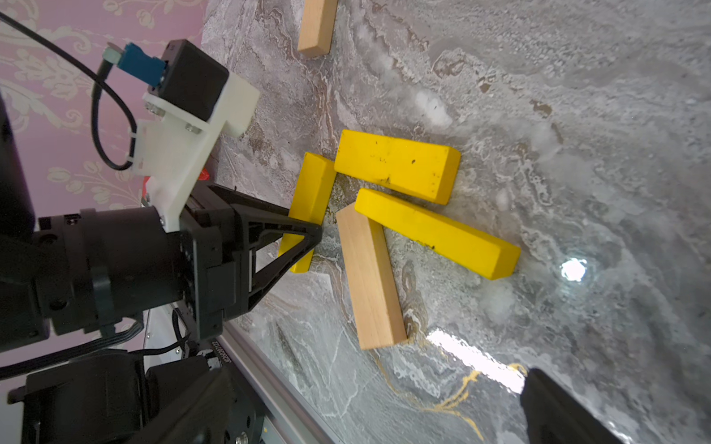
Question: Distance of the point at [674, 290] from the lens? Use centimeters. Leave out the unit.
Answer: 10.8

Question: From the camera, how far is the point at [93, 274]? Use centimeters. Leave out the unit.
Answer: 15.3

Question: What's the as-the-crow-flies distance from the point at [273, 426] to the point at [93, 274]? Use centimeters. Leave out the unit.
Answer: 20.9

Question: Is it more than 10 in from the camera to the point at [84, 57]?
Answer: yes

